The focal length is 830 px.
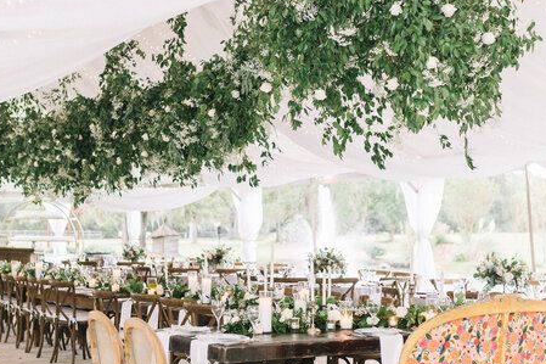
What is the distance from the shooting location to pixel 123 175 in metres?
8.79

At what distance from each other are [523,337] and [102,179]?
5.25 m

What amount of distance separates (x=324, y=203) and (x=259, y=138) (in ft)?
28.7

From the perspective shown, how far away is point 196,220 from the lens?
20562 mm

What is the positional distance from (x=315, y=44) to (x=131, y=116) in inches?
139

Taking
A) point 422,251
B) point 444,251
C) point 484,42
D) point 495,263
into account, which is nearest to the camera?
point 484,42

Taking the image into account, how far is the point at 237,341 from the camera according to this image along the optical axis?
5.19 metres

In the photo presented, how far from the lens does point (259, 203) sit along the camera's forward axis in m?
15.9

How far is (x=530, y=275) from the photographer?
374 inches

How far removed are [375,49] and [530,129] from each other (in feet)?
11.5

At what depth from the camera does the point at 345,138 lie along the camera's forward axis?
5.19 metres

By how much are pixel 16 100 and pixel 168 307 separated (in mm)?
3522

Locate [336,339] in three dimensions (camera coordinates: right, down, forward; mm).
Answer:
(410, 1020, 5407)

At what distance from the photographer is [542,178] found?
46.9 feet

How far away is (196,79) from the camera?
6323mm

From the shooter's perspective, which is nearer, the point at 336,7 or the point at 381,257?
the point at 336,7

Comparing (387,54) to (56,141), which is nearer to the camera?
(387,54)

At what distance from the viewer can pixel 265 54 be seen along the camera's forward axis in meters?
5.40

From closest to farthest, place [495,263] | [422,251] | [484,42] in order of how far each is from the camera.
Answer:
[484,42] → [495,263] → [422,251]

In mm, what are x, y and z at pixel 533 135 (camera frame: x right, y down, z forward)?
(2462, -434, 8065)

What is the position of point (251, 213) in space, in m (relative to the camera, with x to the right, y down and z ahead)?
(-0.42, 0.61, 15.90)

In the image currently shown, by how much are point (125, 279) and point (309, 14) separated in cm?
643

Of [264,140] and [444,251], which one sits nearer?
[264,140]
